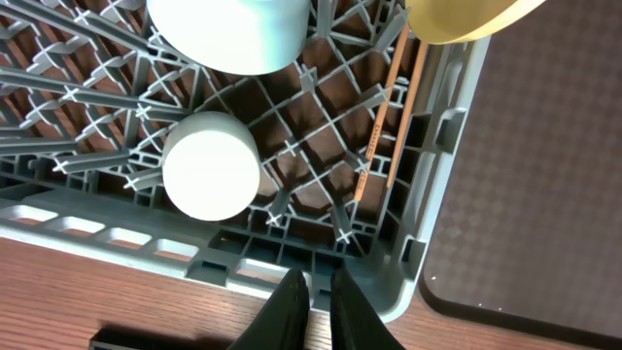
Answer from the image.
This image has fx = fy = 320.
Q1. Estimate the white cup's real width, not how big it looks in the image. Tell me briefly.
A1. Just about 0.057 m.

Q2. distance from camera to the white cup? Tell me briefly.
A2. Roughly 0.188 m from the viewpoint.

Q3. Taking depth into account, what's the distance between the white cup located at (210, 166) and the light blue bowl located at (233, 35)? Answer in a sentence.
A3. I'd say 0.085 m.

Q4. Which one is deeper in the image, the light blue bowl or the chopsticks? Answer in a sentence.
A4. The more distant is the chopsticks.

